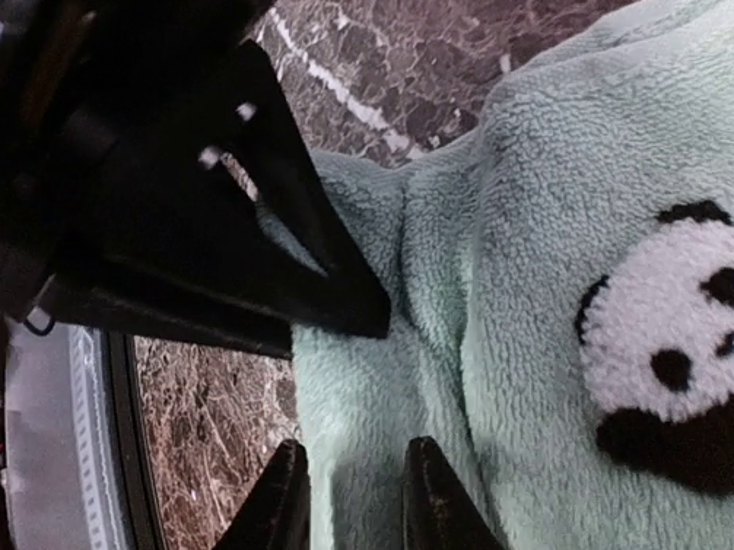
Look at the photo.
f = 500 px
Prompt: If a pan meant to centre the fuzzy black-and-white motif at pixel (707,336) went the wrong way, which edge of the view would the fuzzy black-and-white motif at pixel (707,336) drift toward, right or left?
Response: right

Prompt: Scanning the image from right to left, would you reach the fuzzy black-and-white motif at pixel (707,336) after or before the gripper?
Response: before

